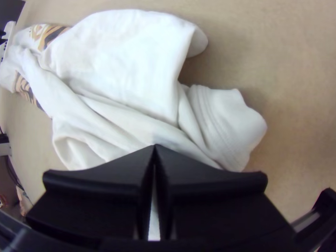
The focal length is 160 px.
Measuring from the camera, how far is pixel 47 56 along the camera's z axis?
0.143 m

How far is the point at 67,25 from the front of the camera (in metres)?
0.181

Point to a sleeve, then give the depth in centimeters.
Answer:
[231, 123], 9.8 centimeters

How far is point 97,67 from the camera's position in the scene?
13.4 cm

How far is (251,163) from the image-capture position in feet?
0.397

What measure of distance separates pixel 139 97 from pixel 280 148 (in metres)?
0.125

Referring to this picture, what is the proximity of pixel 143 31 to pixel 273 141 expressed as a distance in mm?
140

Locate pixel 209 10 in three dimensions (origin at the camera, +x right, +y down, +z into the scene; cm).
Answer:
(4.0, -10.3, 11.5)

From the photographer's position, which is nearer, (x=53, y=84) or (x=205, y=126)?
(x=205, y=126)

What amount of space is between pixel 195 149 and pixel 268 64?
92 mm

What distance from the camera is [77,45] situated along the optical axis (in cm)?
13.2

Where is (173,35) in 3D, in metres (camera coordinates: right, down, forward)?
(0.005, -0.063, 0.100)

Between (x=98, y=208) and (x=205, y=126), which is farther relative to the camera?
(x=205, y=126)

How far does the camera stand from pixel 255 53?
0.108m

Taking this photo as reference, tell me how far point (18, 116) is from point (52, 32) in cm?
27.9

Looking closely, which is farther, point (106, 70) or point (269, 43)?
point (106, 70)

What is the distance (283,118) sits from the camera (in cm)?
10.7

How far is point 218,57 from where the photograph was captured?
12.0 centimetres
